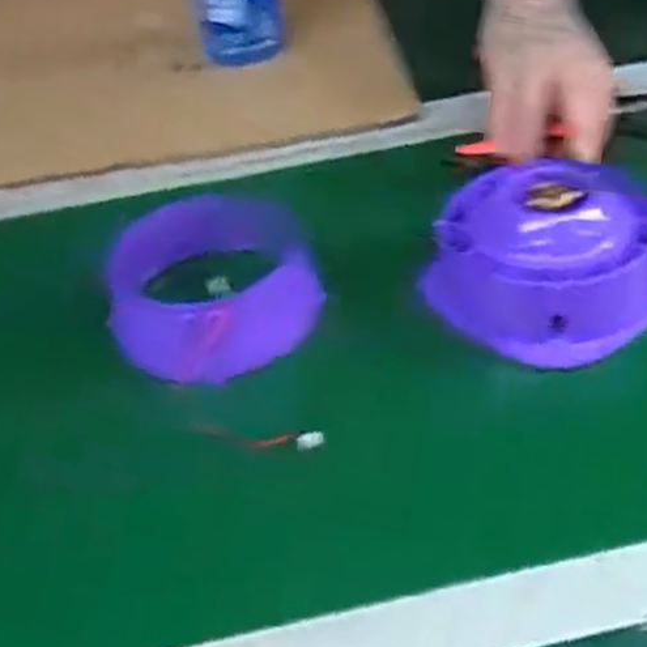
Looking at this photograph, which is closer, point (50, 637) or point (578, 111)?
point (578, 111)

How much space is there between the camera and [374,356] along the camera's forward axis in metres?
0.76

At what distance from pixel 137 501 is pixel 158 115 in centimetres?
34.5

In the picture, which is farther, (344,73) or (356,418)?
(344,73)

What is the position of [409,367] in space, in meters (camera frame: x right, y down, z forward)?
(0.063, 0.032, 0.757)

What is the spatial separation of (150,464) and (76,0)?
399mm

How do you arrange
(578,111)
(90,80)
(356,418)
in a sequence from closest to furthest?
(578,111) → (356,418) → (90,80)

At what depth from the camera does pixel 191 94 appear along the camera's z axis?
93.6 centimetres

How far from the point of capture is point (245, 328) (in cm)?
60.9

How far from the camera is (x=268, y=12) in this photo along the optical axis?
2.784 feet

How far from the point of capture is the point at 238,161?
2.548 feet

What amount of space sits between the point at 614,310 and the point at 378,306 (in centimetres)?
21.3

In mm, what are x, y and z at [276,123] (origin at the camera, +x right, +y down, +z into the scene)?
(-44, -188, 970)

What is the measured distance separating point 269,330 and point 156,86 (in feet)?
1.29

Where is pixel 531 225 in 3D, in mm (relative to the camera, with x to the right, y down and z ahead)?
(122, -57, 599)

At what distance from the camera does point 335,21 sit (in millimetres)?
962

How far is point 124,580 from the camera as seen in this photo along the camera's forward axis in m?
0.80

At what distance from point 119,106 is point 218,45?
0.12m

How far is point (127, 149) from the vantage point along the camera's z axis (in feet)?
3.05

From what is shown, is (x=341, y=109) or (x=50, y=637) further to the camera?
(x=341, y=109)

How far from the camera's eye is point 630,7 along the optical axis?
1187 mm

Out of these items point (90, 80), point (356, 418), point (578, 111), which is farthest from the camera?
point (90, 80)

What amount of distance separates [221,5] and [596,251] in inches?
15.88
